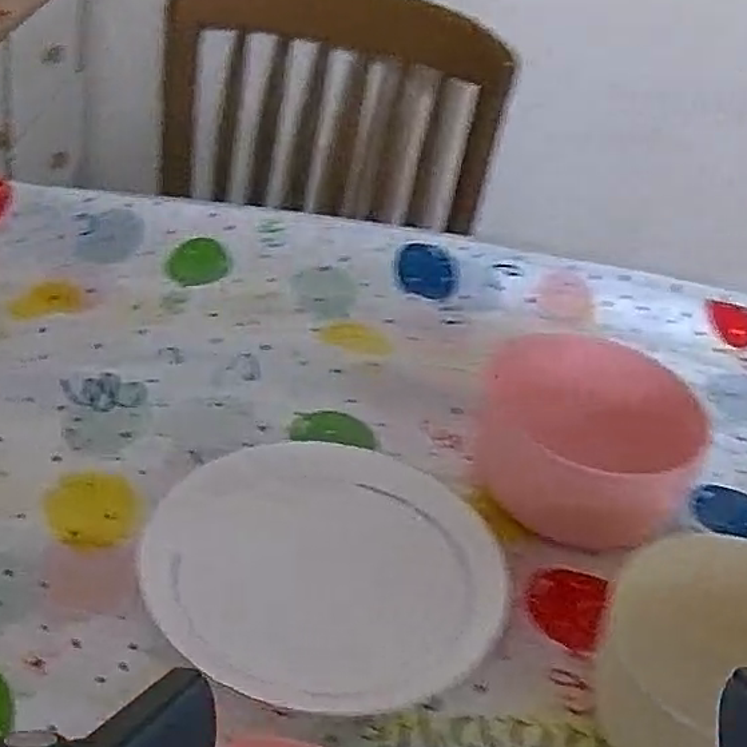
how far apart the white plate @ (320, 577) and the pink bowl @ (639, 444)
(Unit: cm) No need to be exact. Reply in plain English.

Estimated: 18 cm.

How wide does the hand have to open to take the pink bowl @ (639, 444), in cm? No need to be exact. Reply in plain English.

Maybe 10 cm.

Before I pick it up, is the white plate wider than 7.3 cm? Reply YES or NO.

YES.

